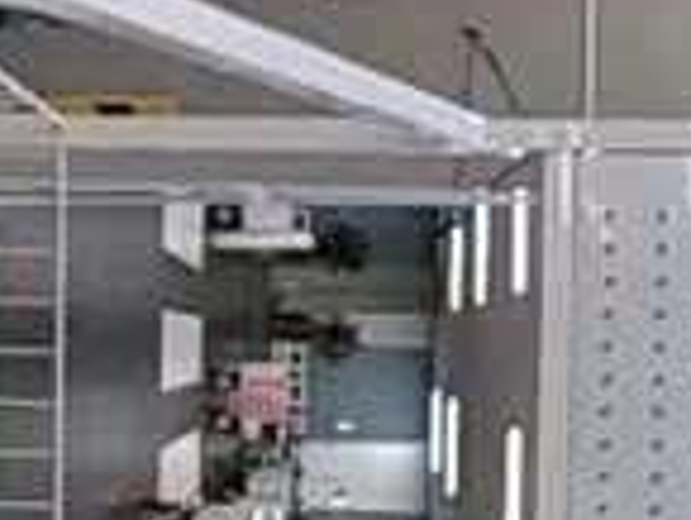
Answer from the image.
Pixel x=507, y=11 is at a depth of 223.3 cm.
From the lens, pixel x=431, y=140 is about 52.7 cm away.
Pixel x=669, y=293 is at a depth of 52.8 cm.
